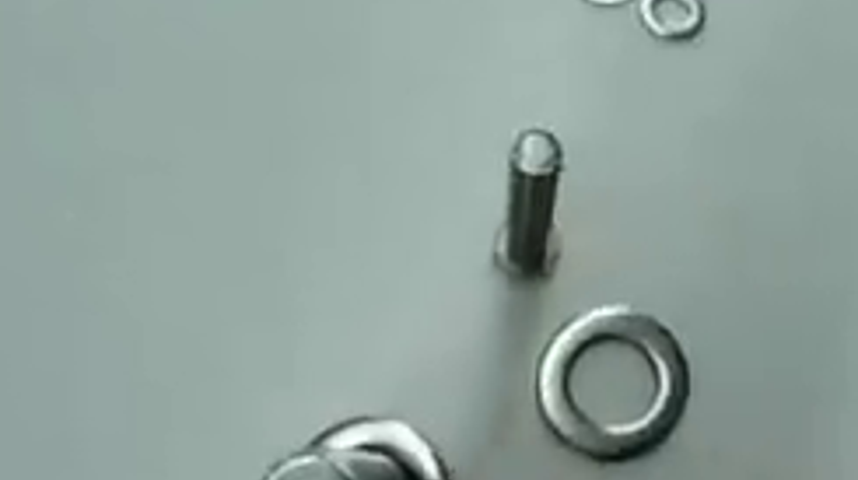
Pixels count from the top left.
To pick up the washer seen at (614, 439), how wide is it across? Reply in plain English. Edge to edge, the washer seen at (614, 439) spans 38 mm.
